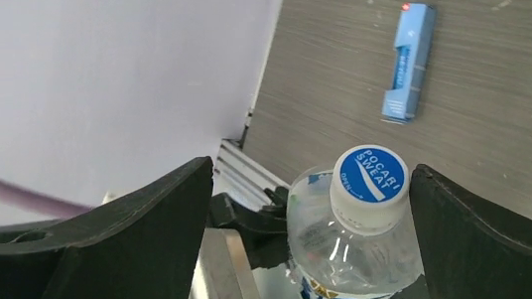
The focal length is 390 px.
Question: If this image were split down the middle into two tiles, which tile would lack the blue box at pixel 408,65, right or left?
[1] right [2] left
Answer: 2

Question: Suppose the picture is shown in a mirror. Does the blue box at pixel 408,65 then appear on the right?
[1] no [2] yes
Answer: 1

